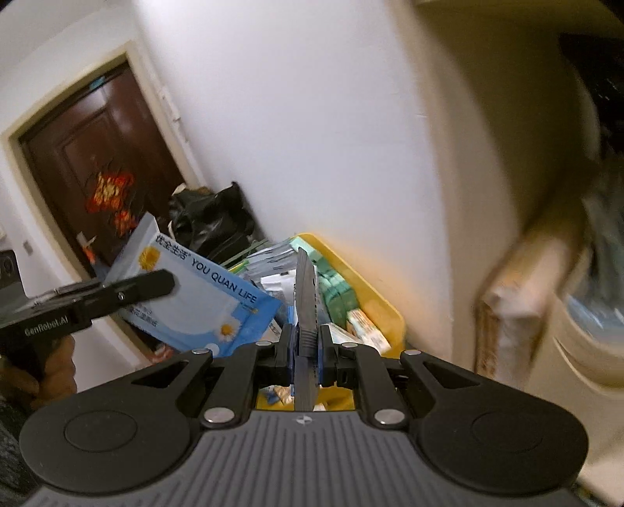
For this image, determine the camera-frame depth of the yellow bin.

0.320 meters

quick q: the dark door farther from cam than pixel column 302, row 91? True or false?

true

